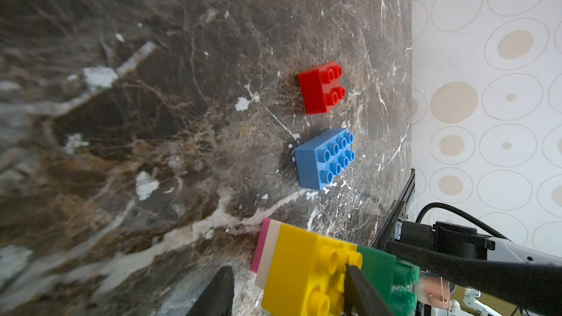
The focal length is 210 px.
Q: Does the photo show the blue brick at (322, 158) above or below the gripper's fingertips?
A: above
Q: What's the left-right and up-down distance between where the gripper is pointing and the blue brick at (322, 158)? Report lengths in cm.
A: right by 2.6 centimetres, up by 1.7 centimetres
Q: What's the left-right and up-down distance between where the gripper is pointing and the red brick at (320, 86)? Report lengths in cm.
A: right by 2.5 centimetres, up by 6.0 centimetres
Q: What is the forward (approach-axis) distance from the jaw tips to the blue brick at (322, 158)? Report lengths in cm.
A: 7.8 centimetres
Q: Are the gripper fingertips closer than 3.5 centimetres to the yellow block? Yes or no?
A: yes
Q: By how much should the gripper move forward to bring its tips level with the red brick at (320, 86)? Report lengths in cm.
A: 10.3 centimetres
